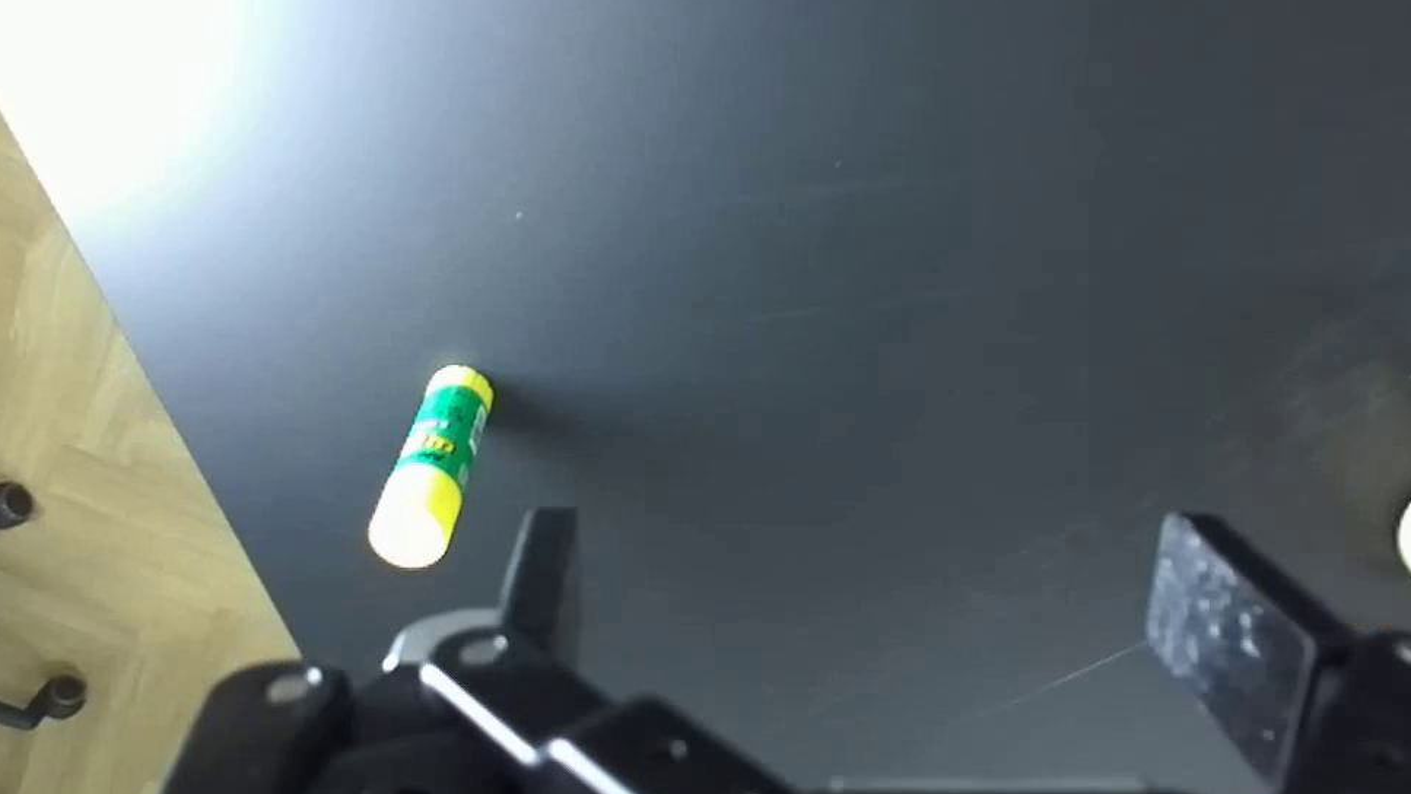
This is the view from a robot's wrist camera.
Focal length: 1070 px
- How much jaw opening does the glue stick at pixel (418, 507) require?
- 3.1 centimeters wide.
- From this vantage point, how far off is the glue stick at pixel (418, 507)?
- It's 41.7 centimeters away.
